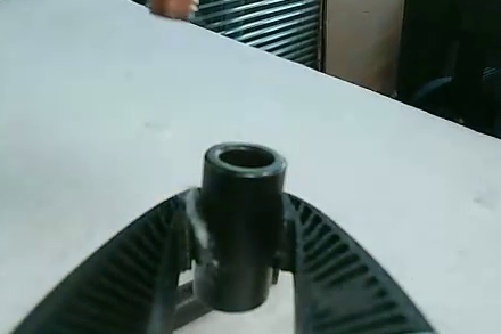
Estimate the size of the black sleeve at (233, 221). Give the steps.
True size: about 4.2 cm
Edges: (227, 311), (240, 143)
Size in pixels = sqrt((240 - 227)^2 + (311 - 143)^2) = 169 px
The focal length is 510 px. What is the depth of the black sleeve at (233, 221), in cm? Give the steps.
Depth = focal length * true size / size in pixels = 510 * 4.2 / 169 = 12.7 cm
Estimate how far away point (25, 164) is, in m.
0.339
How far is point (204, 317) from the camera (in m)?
0.250
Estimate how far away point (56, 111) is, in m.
0.405
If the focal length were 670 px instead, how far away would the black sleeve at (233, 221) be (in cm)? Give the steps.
Depth = focal length * true size / size in pixels = 670 * 4.2 / 169 = 16.7 cm
